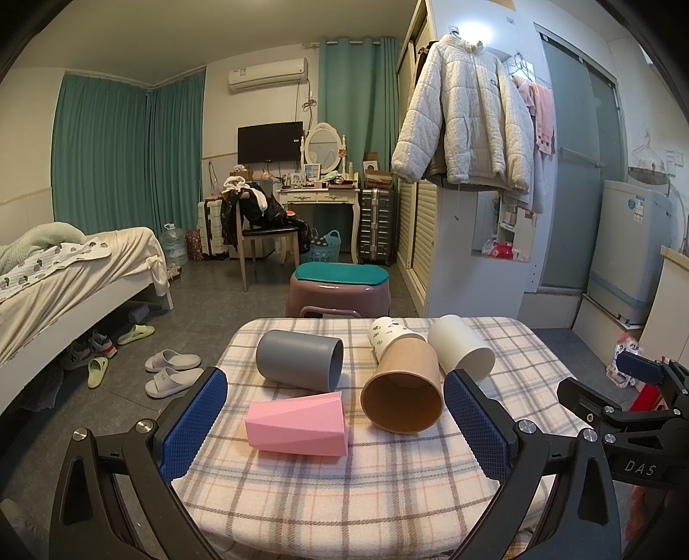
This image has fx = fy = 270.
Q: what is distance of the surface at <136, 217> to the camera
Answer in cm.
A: 268.0 centimetres.
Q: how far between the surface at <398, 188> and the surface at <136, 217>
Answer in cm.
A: 326.8 centimetres.
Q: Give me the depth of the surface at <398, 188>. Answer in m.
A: 2.426 metres.
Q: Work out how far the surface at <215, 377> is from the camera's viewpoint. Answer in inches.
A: 3.8 inches.
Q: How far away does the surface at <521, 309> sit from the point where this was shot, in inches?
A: 52.3 inches.
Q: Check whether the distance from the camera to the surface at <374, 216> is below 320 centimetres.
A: Yes.
